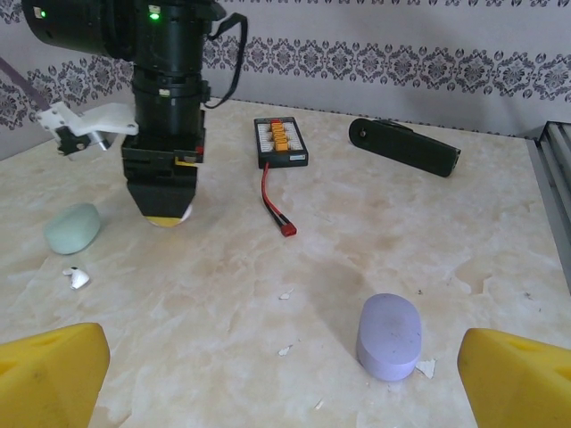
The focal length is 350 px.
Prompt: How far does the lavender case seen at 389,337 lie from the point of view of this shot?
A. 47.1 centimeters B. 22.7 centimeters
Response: B.

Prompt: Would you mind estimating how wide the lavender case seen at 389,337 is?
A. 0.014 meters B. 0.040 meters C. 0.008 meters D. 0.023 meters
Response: B.

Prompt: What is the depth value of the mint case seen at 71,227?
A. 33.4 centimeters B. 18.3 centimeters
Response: A.

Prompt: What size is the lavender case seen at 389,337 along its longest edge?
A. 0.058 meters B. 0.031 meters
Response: A.

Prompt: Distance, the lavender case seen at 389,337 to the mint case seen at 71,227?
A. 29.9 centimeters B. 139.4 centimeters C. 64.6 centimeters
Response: A.

